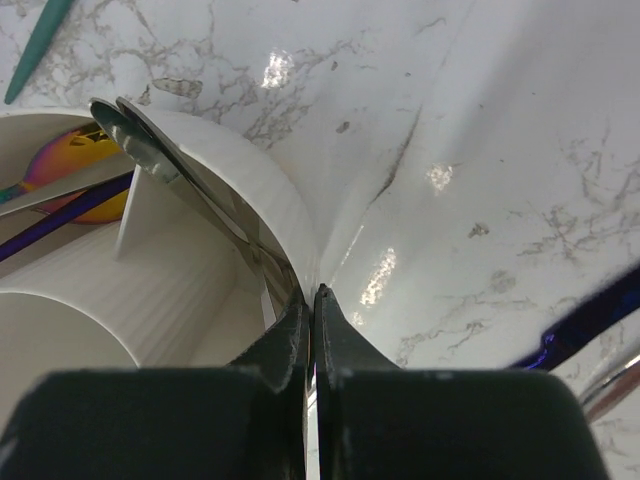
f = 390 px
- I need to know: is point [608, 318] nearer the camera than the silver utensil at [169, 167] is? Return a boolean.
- False
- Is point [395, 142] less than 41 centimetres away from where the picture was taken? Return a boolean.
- True
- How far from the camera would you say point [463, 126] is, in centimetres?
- ~18 centimetres.
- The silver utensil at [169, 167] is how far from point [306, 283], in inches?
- ~2 inches.
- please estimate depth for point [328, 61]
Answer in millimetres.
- ~179 millimetres.
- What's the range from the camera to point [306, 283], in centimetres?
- ~14 centimetres.
